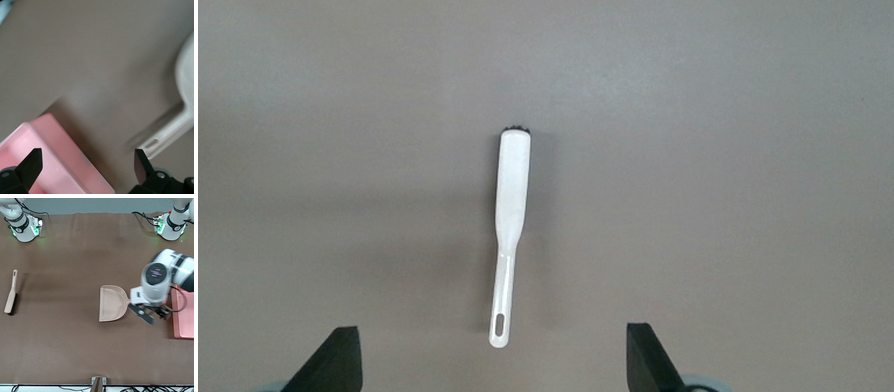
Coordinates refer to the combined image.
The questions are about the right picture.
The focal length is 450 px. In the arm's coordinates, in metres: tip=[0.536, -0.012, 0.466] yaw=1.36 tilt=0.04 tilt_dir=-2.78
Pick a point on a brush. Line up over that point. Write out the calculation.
Brush: at (511, 188)
Where the gripper would land: (520, 188)
Error right in the picture ≈ -0.012 m
Error up in the picture ≈ -0.001 m
Picture right, in the arm's axes = (cos(yaw), sin(yaw)) = (cos(1.36), sin(1.36)) = (0.209, 0.978)
Picture up, in the arm's axes = (-sin(yaw), cos(yaw)) = (-0.978, 0.209)
Move = error right * picture right + error up * picture up = -0.012 * (0.209, 0.978) + (-0.001) * (-0.978, 0.209) = (-0.002, -0.012) m
Target = tip + move = (0.536, -0.012) + (-0.002, -0.012) = (0.534, -0.024) m
Distance to move = sqrt((-0.002)^2 + (-0.012)^2) = 0.012 m
Lined up already (within 0.02 m)? 0.012 < 0.02, so yes
